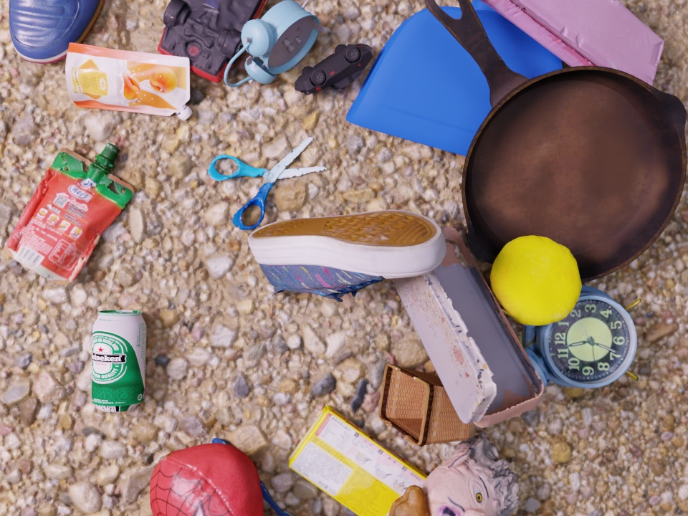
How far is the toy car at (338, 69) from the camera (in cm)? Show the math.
Opposite edges: (301, 92), (371, 46)
True size ≈ 9.0 cm
Apparent size = sqrt((371 - 301)^2 + (92 - 46)^2) = 84 px
Focal length ≈ 660 px
Distance from the camera = focal length * true size / apparent size = 660 * 9.0 / 84 = 70.7 cm
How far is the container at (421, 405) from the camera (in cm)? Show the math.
Opposite edges: (386, 424), (473, 424)
True size ≈ 9.1 cm
Apparent size = 473 - 386 = 87 px
Distance from the camera = focal length * true size / apparent size = 660 * 9.1 / 87 = 69.0 cm
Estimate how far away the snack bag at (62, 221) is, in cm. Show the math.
Opposite edges: (114, 145), (36, 273)
True size ≈ 15.8 cm
Apparent size = sqrt((114 - 36)^2 + (273 - 145)^2) = 150 px
Distance from the camera = focal length * true size / apparent size = 660 * 15.8 / 150 = 69.5 cm
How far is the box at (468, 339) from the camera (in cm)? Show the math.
Opposite edges: (443, 228), (538, 404)
True size ≈ 19.8 cm
Apparent size = sqrt((538 - 443)^2 + (404 - 228)^2) = 200 px
Distance from the camera = focal length * true size / apparent size = 660 * 19.8 / 200 = 65.3 cm
